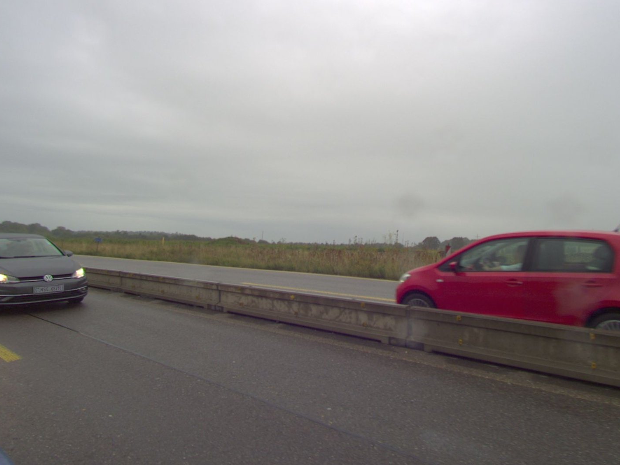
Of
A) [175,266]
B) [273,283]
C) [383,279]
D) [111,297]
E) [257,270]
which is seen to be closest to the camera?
[111,297]

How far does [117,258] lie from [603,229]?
92.1ft

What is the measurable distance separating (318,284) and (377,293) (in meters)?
2.62

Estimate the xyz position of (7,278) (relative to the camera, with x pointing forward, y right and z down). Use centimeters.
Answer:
(897, -605, 88)

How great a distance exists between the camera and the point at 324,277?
1441 centimetres

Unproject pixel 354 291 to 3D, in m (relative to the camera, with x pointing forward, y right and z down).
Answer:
(10.78, 1.10, 1.42)

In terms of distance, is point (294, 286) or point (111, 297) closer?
point (111, 297)

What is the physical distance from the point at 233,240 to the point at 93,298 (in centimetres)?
5480

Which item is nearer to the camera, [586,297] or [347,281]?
[586,297]

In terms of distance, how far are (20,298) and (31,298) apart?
49 cm

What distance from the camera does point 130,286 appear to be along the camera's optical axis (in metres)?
10.2

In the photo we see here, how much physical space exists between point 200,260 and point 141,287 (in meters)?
12.9

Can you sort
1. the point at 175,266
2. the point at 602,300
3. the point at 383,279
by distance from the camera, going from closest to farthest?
1. the point at 602,300
2. the point at 383,279
3. the point at 175,266

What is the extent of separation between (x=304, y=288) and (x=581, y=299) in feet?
24.3

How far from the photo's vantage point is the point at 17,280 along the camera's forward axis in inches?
356

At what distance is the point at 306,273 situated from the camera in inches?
688

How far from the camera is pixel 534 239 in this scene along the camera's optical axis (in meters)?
5.22

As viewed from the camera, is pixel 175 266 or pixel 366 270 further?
pixel 175 266

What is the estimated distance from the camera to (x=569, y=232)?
4989 millimetres

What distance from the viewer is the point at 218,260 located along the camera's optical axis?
21632 millimetres

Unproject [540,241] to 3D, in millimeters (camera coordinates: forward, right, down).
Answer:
(5259, 2824, 107)

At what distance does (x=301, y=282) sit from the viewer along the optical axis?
12.9 m

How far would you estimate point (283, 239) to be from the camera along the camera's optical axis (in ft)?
116
